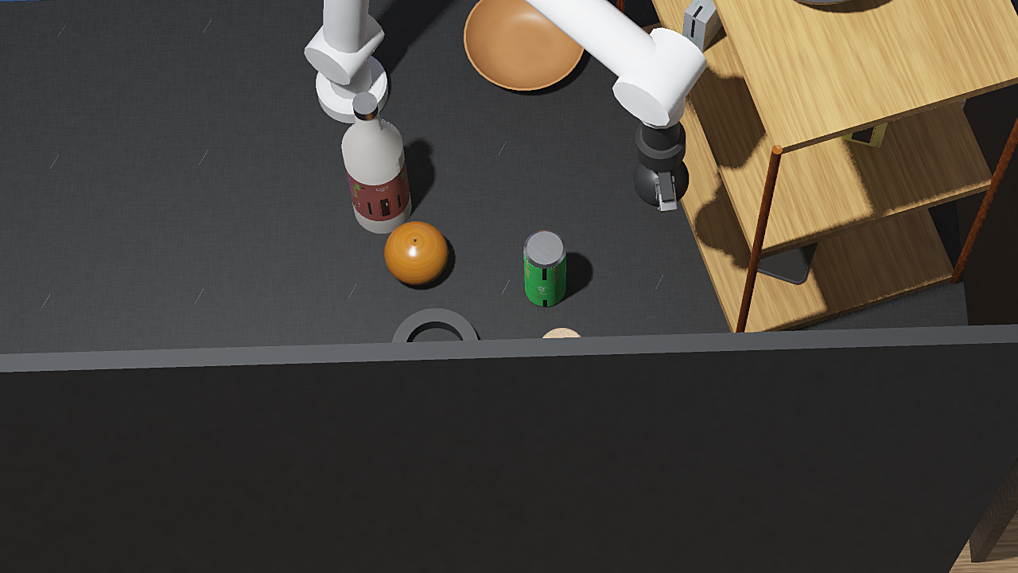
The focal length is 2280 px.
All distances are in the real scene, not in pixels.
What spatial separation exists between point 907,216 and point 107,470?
3.530ft

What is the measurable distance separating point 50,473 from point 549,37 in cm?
91.5

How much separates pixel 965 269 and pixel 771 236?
3.225ft

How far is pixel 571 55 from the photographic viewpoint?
305.8 centimetres

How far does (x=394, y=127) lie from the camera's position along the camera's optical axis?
2.826 metres

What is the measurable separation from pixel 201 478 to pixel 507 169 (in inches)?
24.17

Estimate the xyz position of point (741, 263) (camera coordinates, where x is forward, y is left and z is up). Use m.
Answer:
(2.942, -0.301, 0.029)

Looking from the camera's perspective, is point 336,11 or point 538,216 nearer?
point 336,11

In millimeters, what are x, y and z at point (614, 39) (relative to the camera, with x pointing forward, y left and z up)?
(2437, -113, 264)

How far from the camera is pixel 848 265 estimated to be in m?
2.938

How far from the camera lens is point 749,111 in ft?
8.894

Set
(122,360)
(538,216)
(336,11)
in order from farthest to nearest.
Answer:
(538,216), (336,11), (122,360)

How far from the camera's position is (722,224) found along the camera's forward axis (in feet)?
9.723

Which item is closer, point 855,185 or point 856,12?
point 856,12

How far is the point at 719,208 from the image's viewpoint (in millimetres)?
2972

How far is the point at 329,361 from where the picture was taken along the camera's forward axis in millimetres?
2352

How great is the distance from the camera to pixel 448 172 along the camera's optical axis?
9.900 ft

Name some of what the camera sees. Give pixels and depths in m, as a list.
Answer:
- bottle [375, 169]: 2.809 m
